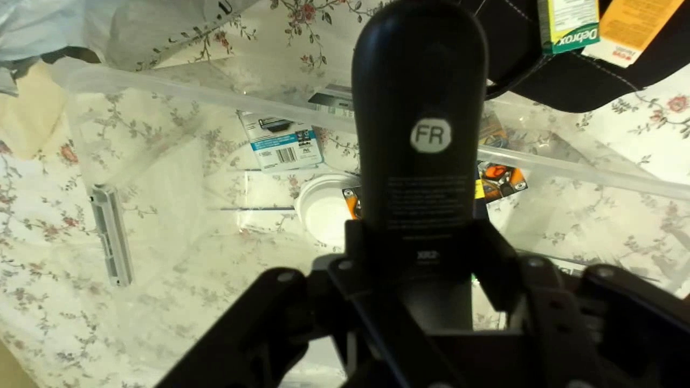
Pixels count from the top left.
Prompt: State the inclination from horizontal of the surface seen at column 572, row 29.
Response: 10 degrees

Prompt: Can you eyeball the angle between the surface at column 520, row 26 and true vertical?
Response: 83 degrees

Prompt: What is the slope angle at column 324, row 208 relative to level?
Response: 7 degrees

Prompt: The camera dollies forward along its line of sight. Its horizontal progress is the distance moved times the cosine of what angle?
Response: 58 degrees

